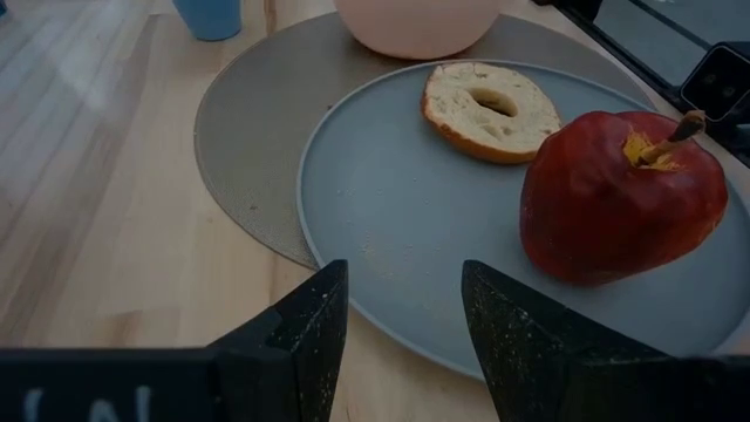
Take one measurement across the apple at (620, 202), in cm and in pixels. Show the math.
Real span ~ 7.2 cm
Opposite edges: (590, 112), (643, 271)
Apparent span = sqrt((643 - 590)**2 + (271 - 112)**2) = 168 px
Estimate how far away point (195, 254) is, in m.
0.224
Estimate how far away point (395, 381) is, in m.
0.178
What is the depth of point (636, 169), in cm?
14.6
